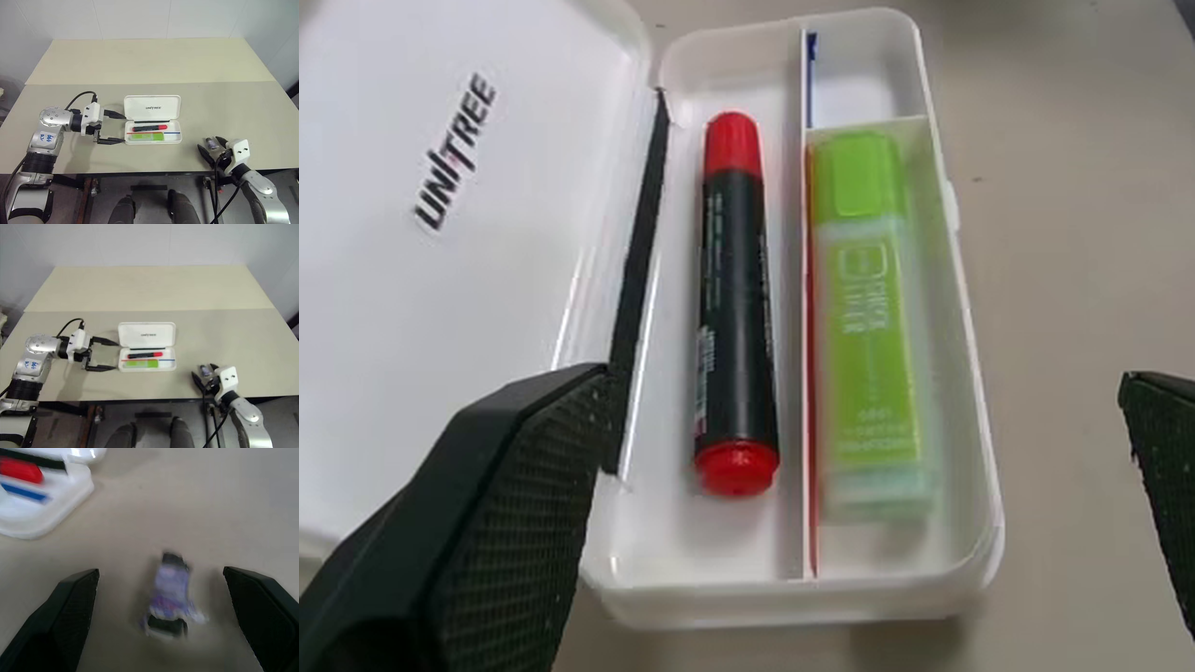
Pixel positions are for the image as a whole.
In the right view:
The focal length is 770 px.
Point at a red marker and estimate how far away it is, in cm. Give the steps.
Location: (736, 321)
Endpoints: (699, 304), (769, 304)
Size in pixels = 769 - 699 = 70 px
Actual size ≈ 1.7 cm
Depth = focal length · actual size / size in pixels = 770 · 1.7 / 70 = 18.7 cm
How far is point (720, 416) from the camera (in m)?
0.167
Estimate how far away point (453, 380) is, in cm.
14.9
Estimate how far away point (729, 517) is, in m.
0.166
